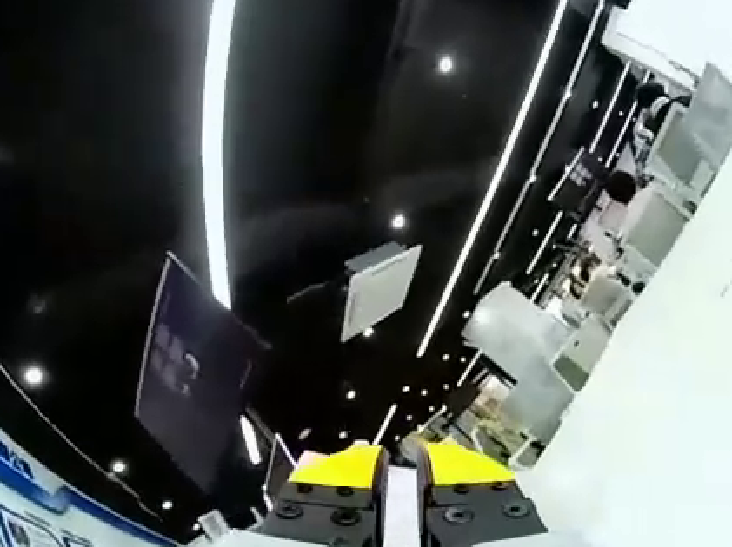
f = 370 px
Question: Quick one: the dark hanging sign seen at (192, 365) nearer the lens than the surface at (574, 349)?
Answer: Yep.

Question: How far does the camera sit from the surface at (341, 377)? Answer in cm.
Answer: 463.7 centimeters.

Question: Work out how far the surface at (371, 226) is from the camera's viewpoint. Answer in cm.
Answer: 348.1 centimeters.

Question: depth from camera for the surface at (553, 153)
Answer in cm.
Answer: 495.6 centimeters.

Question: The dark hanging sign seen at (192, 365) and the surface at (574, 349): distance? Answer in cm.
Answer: 334.3 centimeters.

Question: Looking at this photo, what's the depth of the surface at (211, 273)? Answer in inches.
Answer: 84.7 inches.

